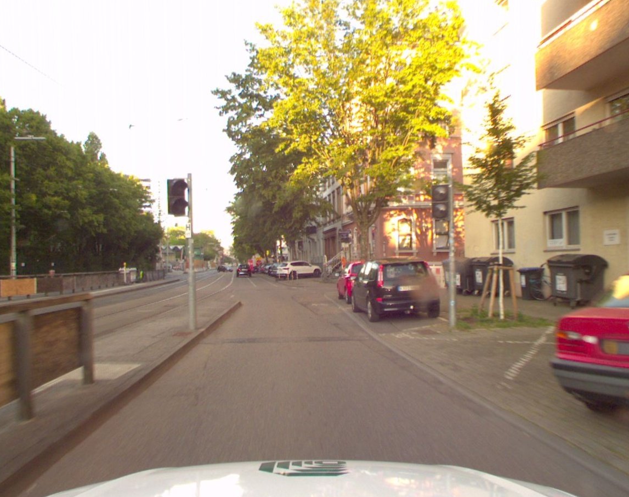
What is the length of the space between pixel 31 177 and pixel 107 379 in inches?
1688

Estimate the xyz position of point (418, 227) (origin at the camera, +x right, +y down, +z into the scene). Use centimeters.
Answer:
(673, -132, 3536)

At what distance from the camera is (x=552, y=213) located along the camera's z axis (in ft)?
57.3

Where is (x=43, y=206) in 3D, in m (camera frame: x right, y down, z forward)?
(-22.48, -3.43, 43.11)

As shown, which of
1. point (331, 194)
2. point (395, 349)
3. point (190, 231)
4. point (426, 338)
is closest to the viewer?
point (395, 349)

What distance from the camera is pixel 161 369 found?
7334mm

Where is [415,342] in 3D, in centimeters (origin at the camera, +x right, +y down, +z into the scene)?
(183, 171, 987)

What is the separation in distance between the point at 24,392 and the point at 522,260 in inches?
684

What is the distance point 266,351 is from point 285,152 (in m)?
13.4

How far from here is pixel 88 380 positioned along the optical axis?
19.9 feet

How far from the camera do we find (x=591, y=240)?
602 inches

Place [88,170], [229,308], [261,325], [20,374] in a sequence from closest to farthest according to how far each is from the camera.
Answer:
1. [20,374]
2. [261,325]
3. [229,308]
4. [88,170]

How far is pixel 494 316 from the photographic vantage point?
1227cm

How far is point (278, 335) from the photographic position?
1109cm

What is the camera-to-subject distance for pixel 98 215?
4803 centimetres

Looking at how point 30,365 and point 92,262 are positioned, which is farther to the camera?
point 92,262

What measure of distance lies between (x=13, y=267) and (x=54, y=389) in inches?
1589

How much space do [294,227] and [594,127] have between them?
112ft

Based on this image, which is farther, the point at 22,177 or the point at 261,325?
the point at 22,177

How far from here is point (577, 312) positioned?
186 inches

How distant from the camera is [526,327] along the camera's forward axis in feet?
36.4

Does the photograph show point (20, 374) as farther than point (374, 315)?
No

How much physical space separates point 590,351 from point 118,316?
1331 centimetres
